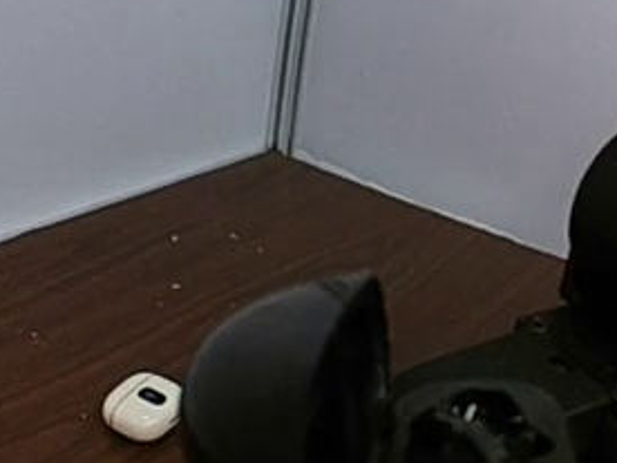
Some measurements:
Find how much deeper pixel (81, 204) is than the open black charging case seen at (293, 417) in this image. Use a full sentence.
Answer: The camera's distance to pixel (81, 204) is greater than its distance to the open black charging case seen at (293, 417) by 68.8 centimeters.
Depth estimate for pixel (195, 148), please. Tell me briefly.
Answer: The depth of pixel (195, 148) is 89.4 centimeters.
Quick one: pixel (137, 213) nearer the lens than pixel (347, 345)? Return a boolean.
Answer: False
Along the viewing direction, how far away is pixel (407, 130)? Tell me briefly.
Answer: Pixel (407, 130) has a depth from the camera of 90.6 centimeters.
What is the depth value of pixel (106, 381)? Tell me briefly.
Answer: The z-distance from the camera to pixel (106, 381) is 51.5 centimeters.
How far is pixel (542, 332) from where the picture was taken? Tell me briefly.
Answer: Pixel (542, 332) sits 21.1 centimeters from the camera.
